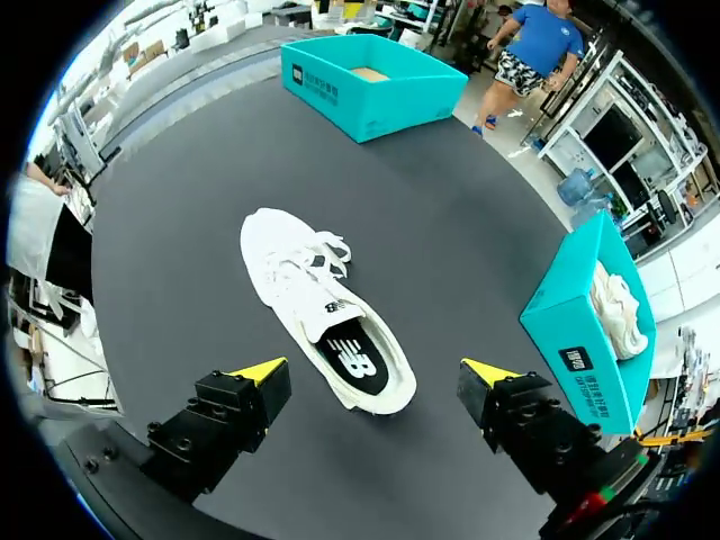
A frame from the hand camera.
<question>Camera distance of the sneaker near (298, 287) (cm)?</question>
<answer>approximately 21.6 centimeters</answer>
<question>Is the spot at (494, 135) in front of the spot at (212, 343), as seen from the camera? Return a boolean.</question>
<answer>false</answer>
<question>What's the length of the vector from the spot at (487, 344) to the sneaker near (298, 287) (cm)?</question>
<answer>approximately 27.5 centimeters</answer>
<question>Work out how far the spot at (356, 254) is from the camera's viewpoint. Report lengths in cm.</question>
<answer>approximately 32.9 centimeters</answer>
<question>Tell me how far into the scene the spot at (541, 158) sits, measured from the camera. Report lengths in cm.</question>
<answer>approximately 193.2 centimeters</answer>
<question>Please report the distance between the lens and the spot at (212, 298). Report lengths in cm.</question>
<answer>approximately 27.4 centimeters</answer>
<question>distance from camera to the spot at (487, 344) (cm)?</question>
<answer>approximately 31.5 centimeters</answer>
